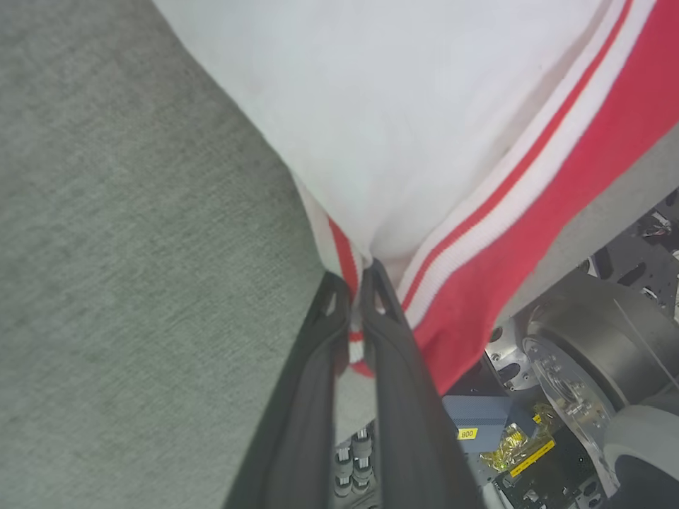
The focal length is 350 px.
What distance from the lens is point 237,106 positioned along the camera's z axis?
0.091 m

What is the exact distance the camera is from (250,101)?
0.090 m

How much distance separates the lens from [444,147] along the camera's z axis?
107mm

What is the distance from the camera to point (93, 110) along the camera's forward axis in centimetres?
8.6

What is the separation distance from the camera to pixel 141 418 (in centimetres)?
12.4

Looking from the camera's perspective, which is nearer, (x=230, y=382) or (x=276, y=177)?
(x=276, y=177)

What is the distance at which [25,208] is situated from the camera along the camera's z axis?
0.301ft

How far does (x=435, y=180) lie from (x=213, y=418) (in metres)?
0.116

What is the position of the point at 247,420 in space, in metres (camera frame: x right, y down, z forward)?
(-0.034, 0.062, 0.133)

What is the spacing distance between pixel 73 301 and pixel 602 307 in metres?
0.421

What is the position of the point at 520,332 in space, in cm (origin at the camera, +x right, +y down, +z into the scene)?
(23.7, 10.3, 43.1)

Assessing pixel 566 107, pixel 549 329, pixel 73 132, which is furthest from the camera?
pixel 549 329

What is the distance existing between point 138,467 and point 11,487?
4.3 centimetres

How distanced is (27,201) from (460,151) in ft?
0.401

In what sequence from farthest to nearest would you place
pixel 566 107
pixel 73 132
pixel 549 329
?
pixel 549 329 → pixel 566 107 → pixel 73 132

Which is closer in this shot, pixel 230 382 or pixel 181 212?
pixel 181 212

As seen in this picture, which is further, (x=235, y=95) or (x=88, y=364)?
(x=88, y=364)

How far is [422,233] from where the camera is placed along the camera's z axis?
115mm

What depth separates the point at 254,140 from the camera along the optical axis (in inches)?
3.73

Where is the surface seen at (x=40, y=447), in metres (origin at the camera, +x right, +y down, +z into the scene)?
(-0.100, 0.065, 0.121)

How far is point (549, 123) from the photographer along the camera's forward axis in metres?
0.110

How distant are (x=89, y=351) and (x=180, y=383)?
2.9 cm

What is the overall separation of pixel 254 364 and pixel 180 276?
41 mm
